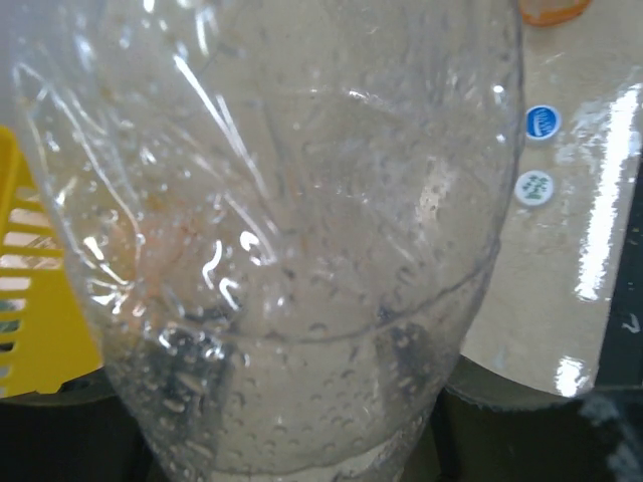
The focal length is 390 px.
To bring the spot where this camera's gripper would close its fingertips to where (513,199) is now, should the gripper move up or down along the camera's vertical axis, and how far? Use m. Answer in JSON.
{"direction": "up", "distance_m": 0.062}

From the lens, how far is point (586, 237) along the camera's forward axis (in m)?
0.308

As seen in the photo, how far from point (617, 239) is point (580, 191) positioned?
4.6 cm

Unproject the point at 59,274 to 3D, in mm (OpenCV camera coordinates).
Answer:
(-201, 23, 291)

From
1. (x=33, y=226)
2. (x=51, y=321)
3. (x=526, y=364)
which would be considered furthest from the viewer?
(x=526, y=364)

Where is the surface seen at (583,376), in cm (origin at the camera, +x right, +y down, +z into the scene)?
(20.0, 10.3, 30.3)

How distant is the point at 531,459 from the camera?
0.044 metres

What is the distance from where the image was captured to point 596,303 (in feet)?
0.995

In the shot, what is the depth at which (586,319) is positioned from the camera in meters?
0.305

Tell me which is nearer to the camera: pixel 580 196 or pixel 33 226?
pixel 33 226

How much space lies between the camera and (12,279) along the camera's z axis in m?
0.258

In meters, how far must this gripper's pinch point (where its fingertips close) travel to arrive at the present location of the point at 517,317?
0.244

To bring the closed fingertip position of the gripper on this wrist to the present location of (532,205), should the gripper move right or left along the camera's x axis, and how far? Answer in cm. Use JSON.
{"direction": "right", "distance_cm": 17.4}

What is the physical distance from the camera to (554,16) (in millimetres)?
308

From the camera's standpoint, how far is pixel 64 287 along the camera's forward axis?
297 millimetres

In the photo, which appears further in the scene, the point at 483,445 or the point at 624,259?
the point at 624,259

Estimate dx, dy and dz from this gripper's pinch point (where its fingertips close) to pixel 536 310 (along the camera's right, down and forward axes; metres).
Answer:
(0.179, 0.030, 0.170)

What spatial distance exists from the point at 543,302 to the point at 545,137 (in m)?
0.134

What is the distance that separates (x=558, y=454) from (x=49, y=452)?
2.44 inches

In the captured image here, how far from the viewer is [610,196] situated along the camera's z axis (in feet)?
0.997

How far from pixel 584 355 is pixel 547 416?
325 millimetres

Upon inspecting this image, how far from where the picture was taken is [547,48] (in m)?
0.327

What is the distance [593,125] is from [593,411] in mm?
354

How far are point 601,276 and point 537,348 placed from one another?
7.5cm

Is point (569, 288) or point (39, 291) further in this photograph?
point (569, 288)

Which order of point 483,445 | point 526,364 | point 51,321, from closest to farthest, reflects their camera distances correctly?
point 483,445
point 51,321
point 526,364

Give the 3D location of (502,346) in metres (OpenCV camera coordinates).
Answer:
(0.146, 0.086, 0.326)
